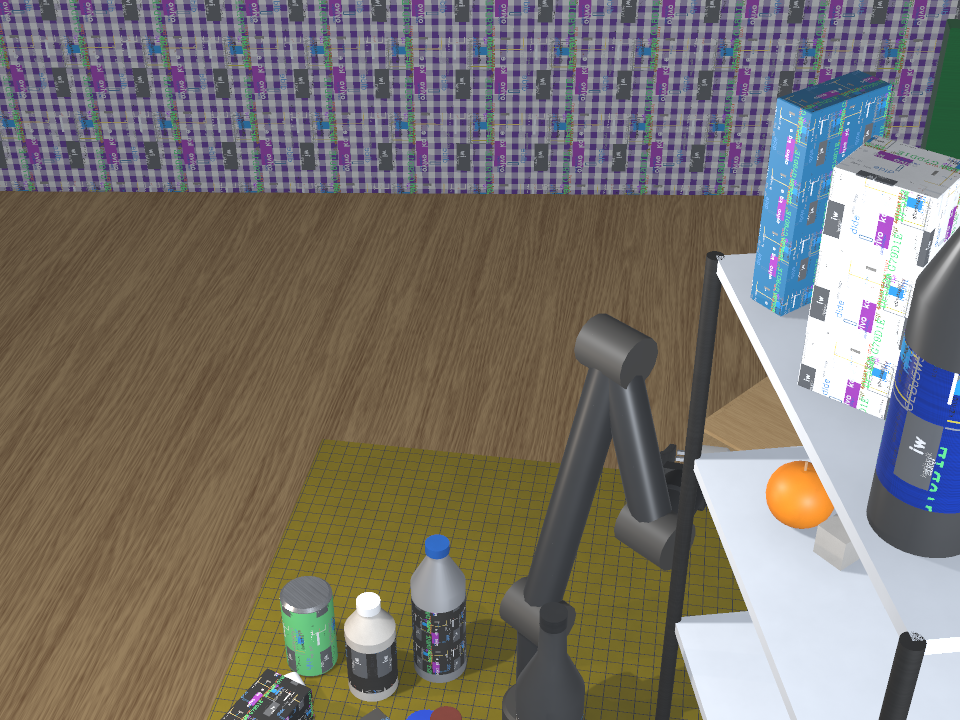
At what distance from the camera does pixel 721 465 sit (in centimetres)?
135.5

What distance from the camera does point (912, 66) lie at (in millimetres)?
4357

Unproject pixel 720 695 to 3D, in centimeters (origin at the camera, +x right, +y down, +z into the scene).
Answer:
(25.0, 34.8, 141.2)

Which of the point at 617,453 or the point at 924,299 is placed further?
the point at 617,453

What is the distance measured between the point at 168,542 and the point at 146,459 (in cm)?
33.0

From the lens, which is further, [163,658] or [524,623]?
[163,658]

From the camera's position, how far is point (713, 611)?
184.8 cm

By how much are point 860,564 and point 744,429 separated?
1.038 m

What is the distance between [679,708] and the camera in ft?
5.614

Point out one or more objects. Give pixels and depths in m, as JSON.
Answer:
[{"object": "block", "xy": [834, 543], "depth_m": 1.225}, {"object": "can", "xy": [309, 625], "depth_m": 1.696}]

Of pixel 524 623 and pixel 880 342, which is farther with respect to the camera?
pixel 524 623

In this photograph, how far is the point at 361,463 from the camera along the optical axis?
2.106m

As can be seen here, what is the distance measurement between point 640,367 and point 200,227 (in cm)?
322.5

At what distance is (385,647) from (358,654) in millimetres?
34

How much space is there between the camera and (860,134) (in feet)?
3.594

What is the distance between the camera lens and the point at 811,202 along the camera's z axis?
1100 millimetres

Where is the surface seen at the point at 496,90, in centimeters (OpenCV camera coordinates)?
(5.4, -87.6, 442.2)

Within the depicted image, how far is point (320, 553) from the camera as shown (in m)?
1.942
